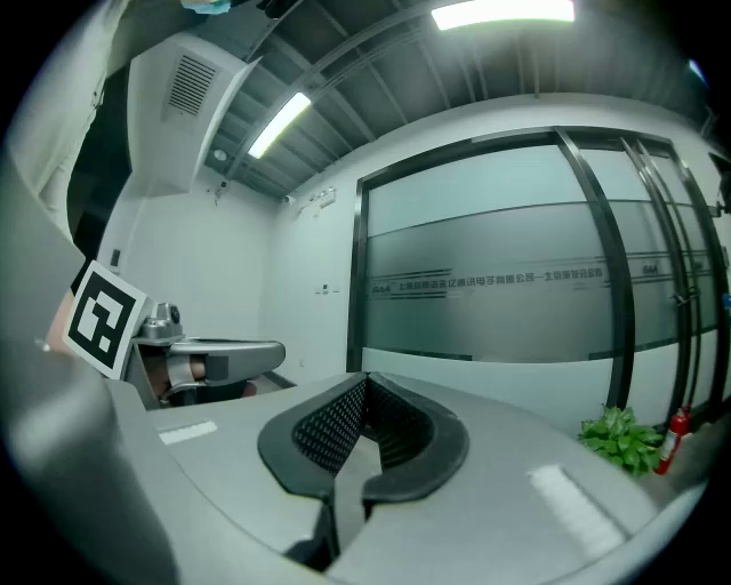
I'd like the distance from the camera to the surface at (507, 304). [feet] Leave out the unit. 3.0
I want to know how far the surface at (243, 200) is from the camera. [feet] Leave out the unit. 7.7
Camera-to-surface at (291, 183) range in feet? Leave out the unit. 8.3
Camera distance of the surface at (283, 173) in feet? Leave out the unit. 7.5
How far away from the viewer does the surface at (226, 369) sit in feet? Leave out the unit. 0.3
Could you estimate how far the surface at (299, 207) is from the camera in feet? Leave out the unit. 7.9
